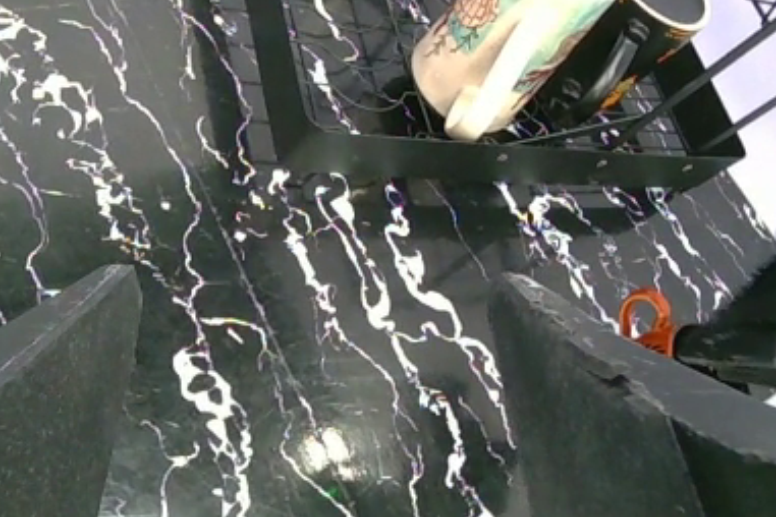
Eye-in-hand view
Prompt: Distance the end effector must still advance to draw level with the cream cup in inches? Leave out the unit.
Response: 13.1

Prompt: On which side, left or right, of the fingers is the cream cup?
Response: right

